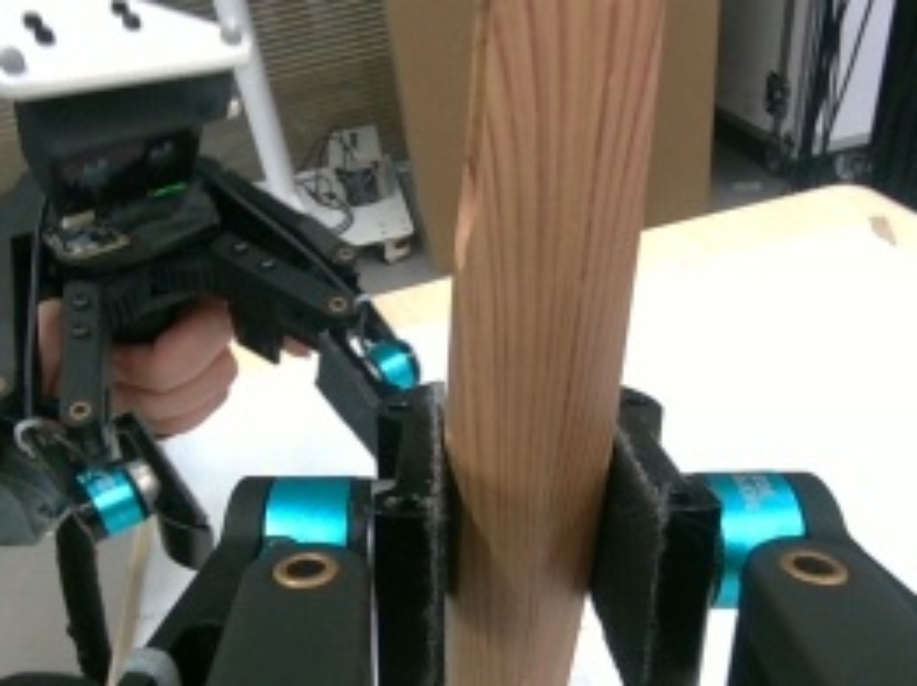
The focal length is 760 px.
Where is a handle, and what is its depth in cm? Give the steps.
Location: (551, 316)
Endpoints: (450, 384), (617, 401)
Size in the image = √((617 - 450)² + (401 - 384)²) = 168 px
Actual size ≈ 1.8 cm
Depth = focal length × actual size / size in the image = 760 × 1.8 / 168 = 8.1 cm
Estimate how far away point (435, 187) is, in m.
1.87
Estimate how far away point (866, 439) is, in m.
0.38
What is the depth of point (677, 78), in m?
1.79
